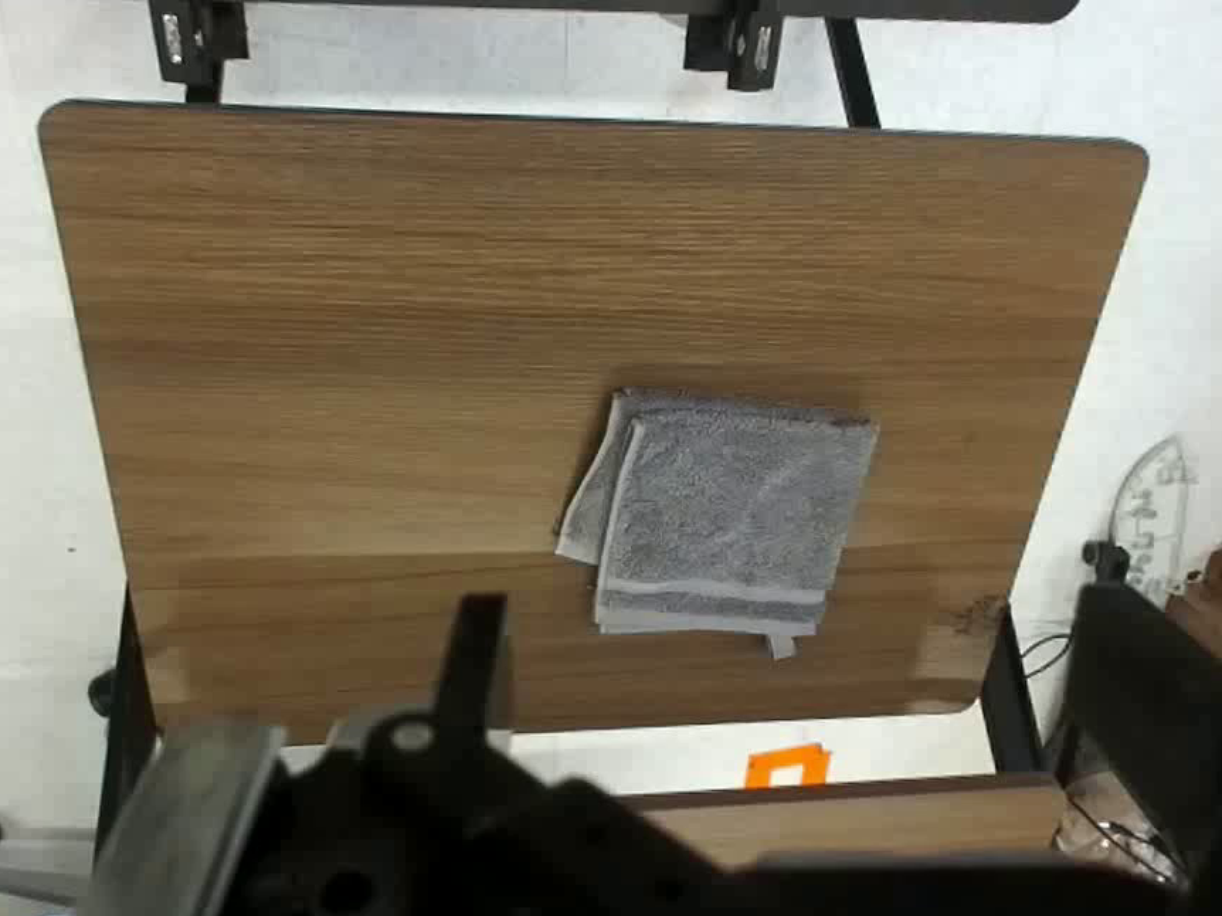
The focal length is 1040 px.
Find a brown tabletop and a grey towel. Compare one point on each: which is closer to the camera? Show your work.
Brown tabletop: at (325, 356), depth ≈ 63.3 cm
Grey towel: at (735, 502), depth ≈ 72.1 cm
Depths: 63.3 < 72.1
Closer: brown tabletop
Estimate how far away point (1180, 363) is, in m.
1.49
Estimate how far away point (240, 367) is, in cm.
62.8
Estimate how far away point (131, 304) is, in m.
0.60
